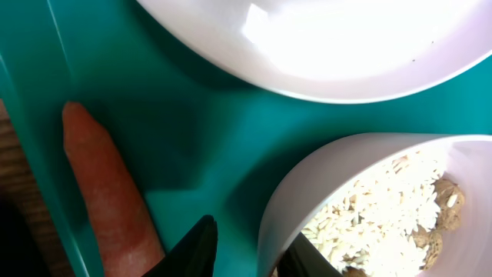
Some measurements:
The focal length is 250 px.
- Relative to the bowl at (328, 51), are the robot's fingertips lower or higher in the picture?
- lower
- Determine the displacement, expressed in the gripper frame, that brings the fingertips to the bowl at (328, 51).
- right by 3.2 centimetres, up by 6.1 centimetres, forward by 3.0 centimetres
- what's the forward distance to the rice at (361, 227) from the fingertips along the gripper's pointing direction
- about 1.1 centimetres
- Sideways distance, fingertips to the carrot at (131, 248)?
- left by 4.2 centimetres
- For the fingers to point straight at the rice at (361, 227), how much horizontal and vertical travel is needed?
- right by 5.2 centimetres, down by 1.1 centimetres
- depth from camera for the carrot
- about 9.2 centimetres
